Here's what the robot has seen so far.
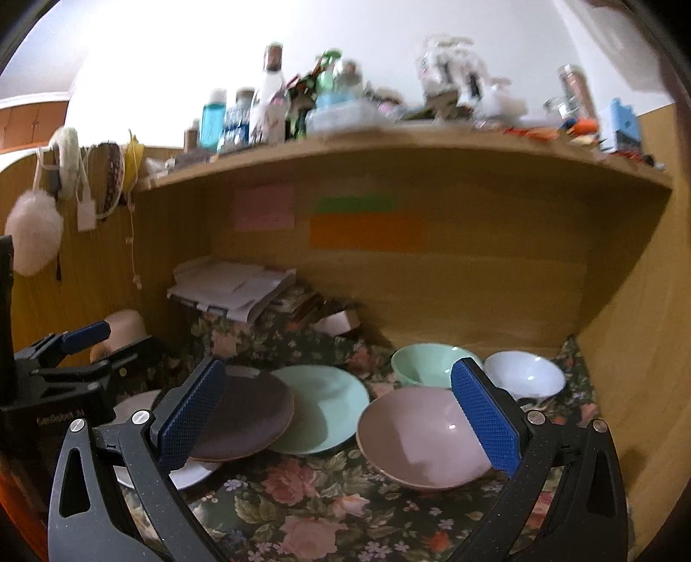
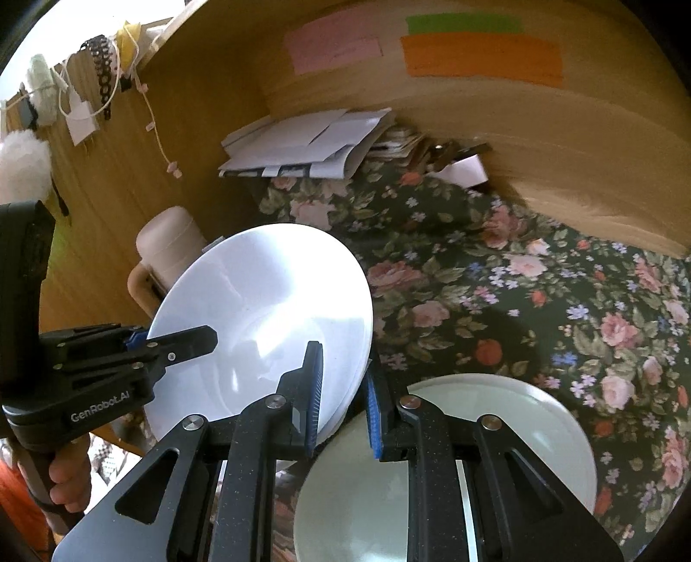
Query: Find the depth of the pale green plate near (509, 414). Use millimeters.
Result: about 139 mm
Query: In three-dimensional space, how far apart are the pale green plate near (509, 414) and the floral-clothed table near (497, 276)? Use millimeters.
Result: about 159 mm
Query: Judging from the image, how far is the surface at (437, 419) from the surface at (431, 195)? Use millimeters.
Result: about 247 mm
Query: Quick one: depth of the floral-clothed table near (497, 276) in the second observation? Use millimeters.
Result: about 251 mm
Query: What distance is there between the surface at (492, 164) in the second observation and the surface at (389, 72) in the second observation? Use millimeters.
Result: about 189 mm
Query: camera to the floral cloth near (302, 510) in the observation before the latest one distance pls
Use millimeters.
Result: about 194 mm
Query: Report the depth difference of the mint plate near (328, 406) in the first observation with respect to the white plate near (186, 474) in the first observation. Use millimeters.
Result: about 147 mm
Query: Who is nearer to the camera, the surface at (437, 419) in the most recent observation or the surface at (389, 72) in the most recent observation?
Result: the surface at (437, 419) in the most recent observation
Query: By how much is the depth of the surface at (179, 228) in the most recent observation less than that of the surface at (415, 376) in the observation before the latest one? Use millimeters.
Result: 168 mm
